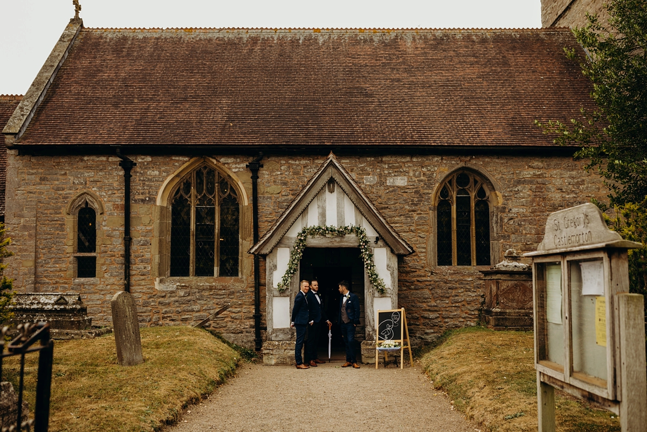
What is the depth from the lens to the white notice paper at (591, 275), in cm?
461.3
